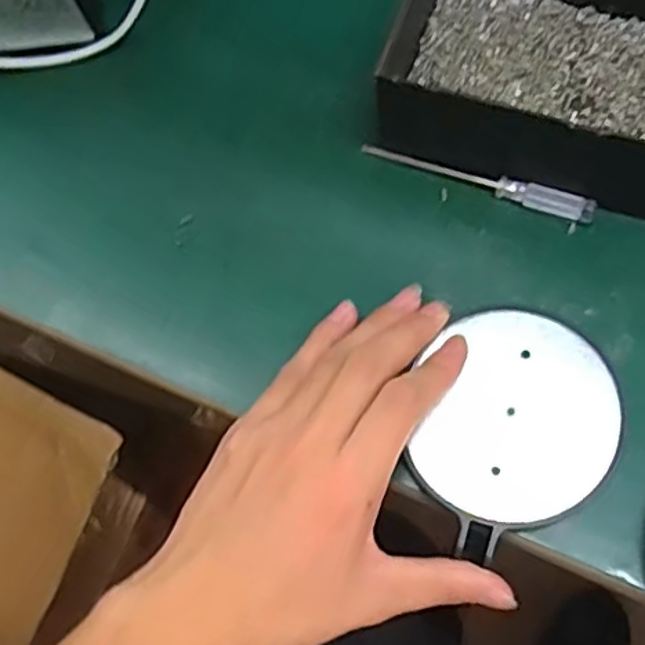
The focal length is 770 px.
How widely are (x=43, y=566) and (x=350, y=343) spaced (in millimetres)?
211

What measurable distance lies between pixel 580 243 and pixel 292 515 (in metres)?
0.19

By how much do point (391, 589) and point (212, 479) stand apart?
0.09 meters

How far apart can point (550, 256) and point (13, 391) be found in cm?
27.4

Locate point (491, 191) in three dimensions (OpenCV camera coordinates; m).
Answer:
(0.083, -0.064, 0.378)

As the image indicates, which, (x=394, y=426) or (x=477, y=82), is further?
(x=477, y=82)

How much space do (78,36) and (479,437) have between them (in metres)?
0.29

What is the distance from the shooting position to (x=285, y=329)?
36.6 cm

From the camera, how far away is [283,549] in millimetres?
290

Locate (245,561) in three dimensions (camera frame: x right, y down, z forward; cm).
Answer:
(-2.9, 9.0, 29.1)

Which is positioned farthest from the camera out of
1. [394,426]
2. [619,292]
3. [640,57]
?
[640,57]

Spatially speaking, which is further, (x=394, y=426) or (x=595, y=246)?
(x=595, y=246)

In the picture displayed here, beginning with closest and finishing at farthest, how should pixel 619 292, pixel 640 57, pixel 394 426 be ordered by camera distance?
pixel 394 426 → pixel 619 292 → pixel 640 57

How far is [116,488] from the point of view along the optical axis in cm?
46.7

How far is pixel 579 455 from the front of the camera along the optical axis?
318mm

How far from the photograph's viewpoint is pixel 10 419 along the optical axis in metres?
0.40

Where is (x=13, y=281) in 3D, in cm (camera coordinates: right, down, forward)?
(-14.9, -1.9, 39.8)

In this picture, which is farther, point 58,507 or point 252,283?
point 58,507

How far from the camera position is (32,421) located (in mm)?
410

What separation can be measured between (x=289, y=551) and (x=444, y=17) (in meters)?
0.28

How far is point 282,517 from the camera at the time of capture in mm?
291

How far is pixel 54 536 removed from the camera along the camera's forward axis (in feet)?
1.36

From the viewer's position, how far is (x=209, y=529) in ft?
0.99
